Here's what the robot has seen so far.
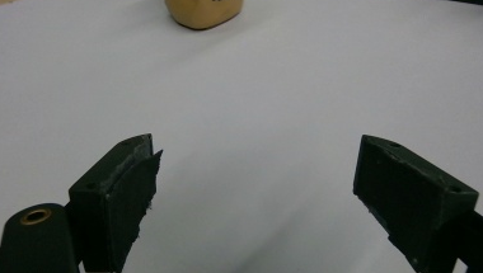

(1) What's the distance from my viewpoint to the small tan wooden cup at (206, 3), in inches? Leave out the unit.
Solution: 10.3
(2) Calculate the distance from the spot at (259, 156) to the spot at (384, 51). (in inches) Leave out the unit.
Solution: 7.1
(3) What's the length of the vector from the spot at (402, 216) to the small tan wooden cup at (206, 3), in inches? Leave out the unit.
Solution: 9.8
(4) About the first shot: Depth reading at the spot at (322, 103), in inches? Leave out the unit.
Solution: 9.0
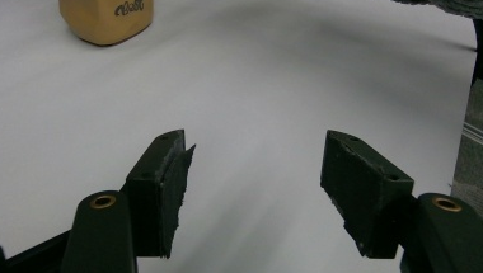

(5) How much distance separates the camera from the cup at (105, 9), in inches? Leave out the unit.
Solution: 9.0
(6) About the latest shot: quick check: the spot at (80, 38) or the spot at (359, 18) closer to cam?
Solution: spot at (80, 38)
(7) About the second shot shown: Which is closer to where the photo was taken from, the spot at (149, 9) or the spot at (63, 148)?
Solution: spot at (63, 148)
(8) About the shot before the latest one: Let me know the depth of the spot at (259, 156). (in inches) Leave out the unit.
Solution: 7.6
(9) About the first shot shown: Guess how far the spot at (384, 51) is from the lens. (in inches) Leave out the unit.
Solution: 10.8
